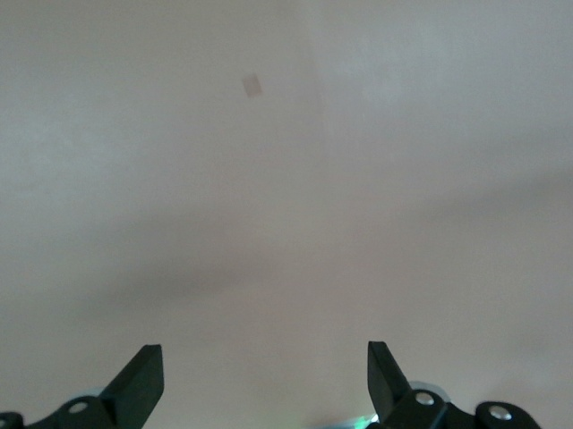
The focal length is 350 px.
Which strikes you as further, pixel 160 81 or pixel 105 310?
pixel 105 310

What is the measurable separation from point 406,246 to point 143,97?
48.2 centimetres

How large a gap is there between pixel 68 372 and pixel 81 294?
0.515ft

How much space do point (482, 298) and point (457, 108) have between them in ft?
1.12

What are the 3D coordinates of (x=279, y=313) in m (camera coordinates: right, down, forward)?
(-0.017, 0.168, 0.613)

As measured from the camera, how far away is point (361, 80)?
20.66 inches

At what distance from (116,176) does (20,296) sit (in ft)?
0.89

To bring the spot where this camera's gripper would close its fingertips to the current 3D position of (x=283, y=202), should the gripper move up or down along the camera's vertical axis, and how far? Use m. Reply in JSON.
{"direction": "up", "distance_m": 0.088}

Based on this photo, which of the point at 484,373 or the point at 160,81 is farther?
the point at 484,373

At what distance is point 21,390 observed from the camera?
621 mm

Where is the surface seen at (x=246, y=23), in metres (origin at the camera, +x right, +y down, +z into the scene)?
(-0.062, -0.282, 0.498)

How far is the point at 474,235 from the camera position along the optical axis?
1.948 ft

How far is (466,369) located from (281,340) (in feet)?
1.19

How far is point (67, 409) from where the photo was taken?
0.335ft

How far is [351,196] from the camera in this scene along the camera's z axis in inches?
22.35

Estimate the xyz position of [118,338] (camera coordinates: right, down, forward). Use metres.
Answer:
(-0.301, 0.212, 0.608)

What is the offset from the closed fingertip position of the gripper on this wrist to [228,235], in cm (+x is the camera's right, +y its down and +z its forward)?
(-9.0, -3.4, 41.0)

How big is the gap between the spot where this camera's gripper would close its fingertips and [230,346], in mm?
499

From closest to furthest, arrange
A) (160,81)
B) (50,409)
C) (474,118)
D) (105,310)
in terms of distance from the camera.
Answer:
(160,81), (474,118), (105,310), (50,409)

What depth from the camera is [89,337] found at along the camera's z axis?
605 mm

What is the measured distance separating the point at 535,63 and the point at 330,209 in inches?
15.21

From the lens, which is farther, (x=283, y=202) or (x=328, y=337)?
(x=328, y=337)

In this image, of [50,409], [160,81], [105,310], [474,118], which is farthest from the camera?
[50,409]

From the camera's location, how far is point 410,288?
0.61 meters

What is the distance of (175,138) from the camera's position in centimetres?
53.3

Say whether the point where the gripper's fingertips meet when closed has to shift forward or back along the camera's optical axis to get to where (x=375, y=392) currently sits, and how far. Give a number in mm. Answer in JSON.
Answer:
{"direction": "back", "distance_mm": 30}

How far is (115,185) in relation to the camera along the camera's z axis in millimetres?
546
